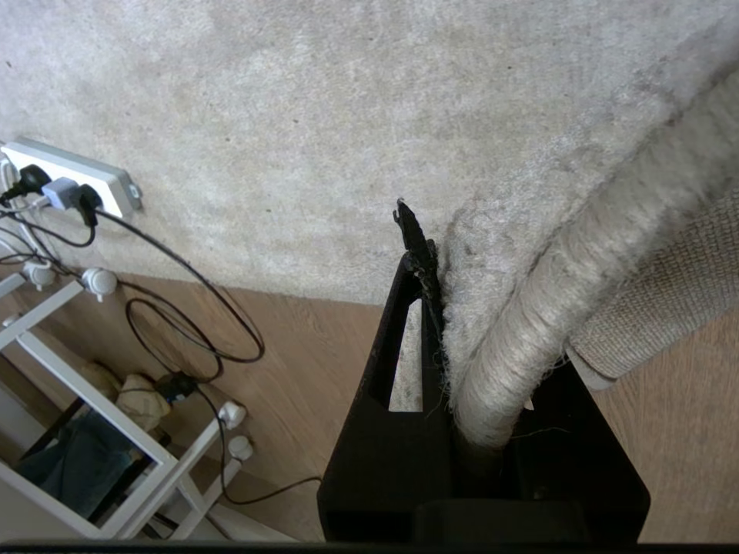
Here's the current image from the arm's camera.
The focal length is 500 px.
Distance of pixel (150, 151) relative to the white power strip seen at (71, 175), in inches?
5.8 inches
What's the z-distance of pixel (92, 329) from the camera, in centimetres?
118.9 centimetres
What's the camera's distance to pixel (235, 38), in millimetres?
435 millimetres
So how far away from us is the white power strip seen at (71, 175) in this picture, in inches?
26.7 inches
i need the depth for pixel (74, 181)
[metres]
0.680 metres
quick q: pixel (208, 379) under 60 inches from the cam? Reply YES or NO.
YES
